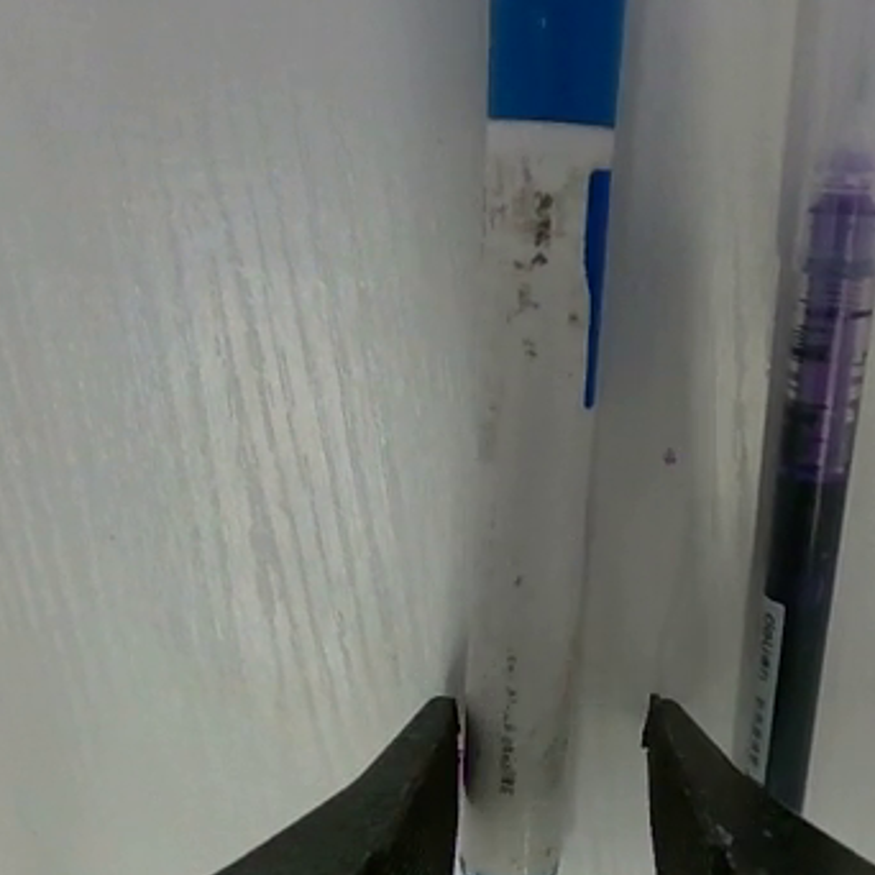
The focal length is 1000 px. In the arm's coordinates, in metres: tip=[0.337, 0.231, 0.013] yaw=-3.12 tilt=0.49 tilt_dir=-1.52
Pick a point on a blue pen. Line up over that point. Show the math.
Blue pen: pixel (553, 16)
Going straight down, the gripper lands at: (550, 723)
Gap right in the picture ≈ 0.002 m
Gap up in the picture ≈ 0.091 m
Picture right, in the arm's axes = (cos(yaw), sin(yaw)) = (cos(-3.12), sin(-3.12)) = (-1.000, -0.022)
Picture up, in the arm's axes = (-sin(yaw), cos(yaw)) = (0.022, -1.000)
Move = gap right × picture right + gap up × picture up = 0.002 × (-1.000, -0.022) + 0.091 × (0.022, -1.000) = (0.000, -0.091) m
Goal = tip + move = (0.337, 0.231) + (0.000, -0.091) = (0.337, 0.140) m
Length of the move = √(0.000² + (-0.091)²) = 0.091 m
Lined up before the move (within 0.02 m)? 0.091 ≥ 0.02, so no
